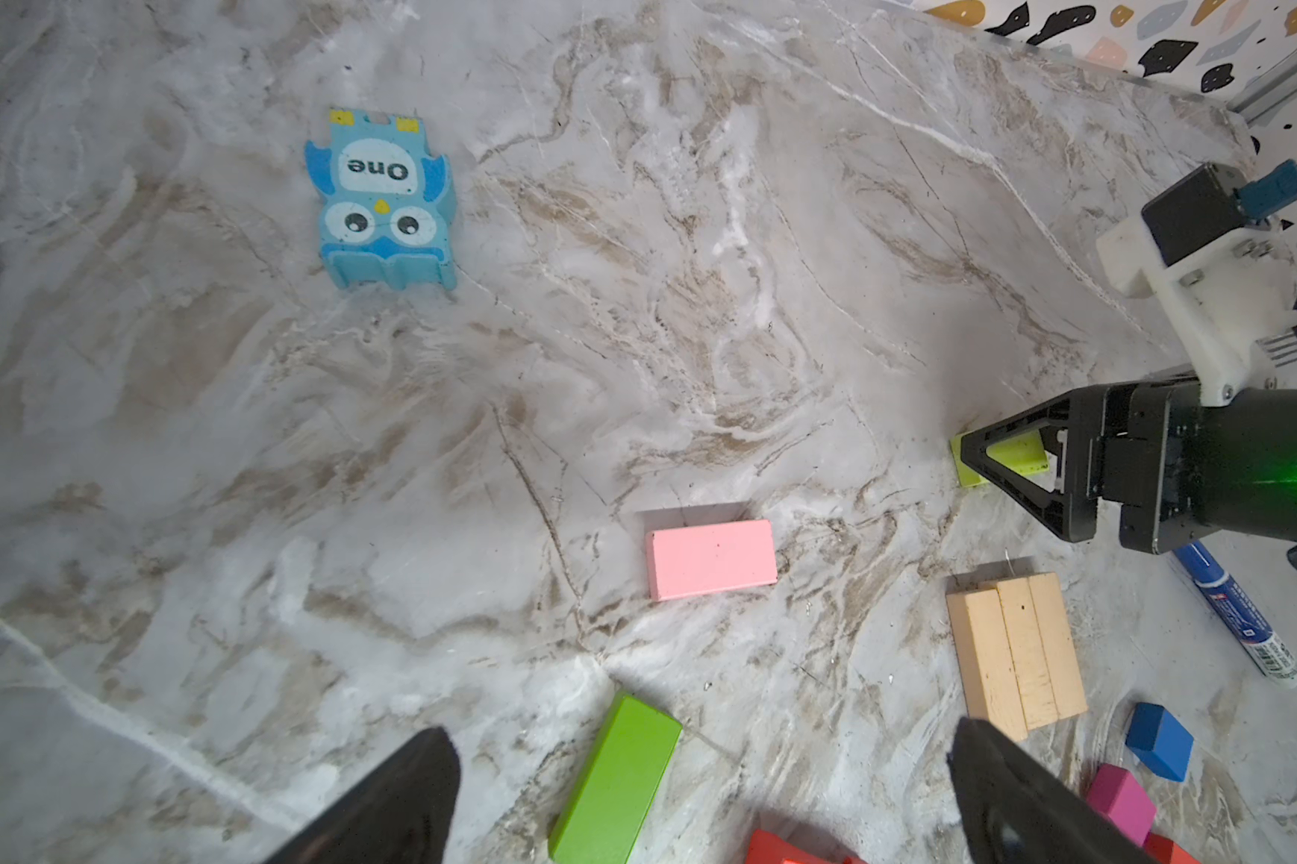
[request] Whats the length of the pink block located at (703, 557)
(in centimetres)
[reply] 6.1
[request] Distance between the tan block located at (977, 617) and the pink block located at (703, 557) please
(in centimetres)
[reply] 16.3
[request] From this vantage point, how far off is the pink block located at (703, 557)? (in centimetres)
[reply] 23.4
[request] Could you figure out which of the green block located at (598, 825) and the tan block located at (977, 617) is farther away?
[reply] tan block
